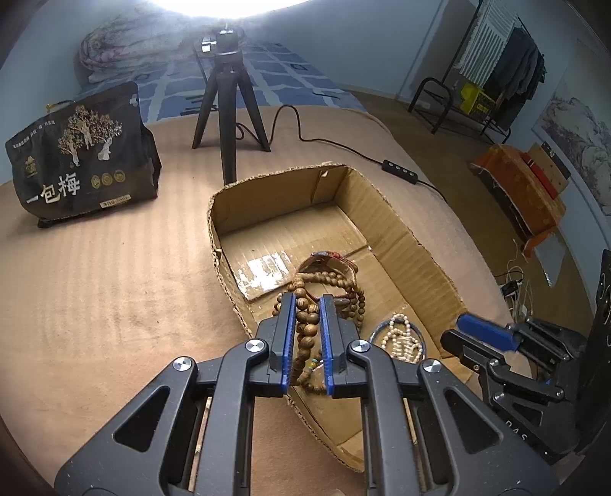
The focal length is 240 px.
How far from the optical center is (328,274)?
7.99 inches

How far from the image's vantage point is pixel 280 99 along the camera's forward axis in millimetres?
492

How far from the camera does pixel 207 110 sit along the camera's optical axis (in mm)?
264

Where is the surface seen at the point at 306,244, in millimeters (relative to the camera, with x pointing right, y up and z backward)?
(0, -4, -255)

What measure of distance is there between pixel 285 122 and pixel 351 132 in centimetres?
13.7

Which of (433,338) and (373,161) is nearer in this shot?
(433,338)

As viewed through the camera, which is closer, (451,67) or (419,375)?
(419,375)

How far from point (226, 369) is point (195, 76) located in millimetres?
779

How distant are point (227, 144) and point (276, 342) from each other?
0.239 meters

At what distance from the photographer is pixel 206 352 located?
0.177 metres

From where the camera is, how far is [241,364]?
6.7 centimetres

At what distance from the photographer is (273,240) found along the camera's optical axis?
0.249 meters

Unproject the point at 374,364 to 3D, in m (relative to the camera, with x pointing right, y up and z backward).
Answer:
(0.022, -0.041, -0.068)

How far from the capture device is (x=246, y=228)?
0.249 metres

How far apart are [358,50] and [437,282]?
5.830 feet

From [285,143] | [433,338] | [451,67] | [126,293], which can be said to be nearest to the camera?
[126,293]

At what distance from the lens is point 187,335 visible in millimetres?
181
